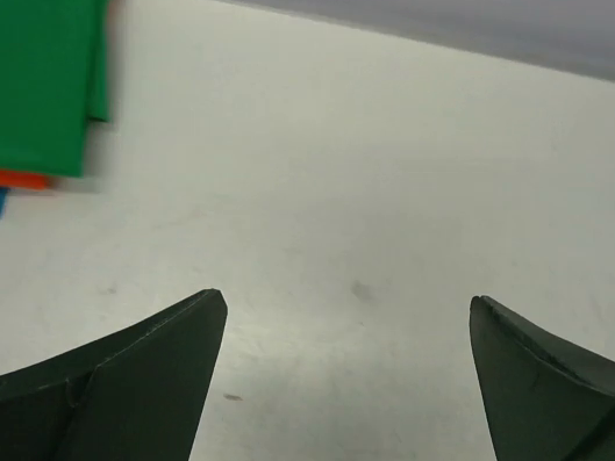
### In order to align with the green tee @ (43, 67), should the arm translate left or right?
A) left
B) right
A) left

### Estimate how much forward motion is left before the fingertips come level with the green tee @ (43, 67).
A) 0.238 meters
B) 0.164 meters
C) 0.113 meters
A) 0.238 meters

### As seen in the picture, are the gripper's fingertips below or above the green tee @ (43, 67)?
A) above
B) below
B) below

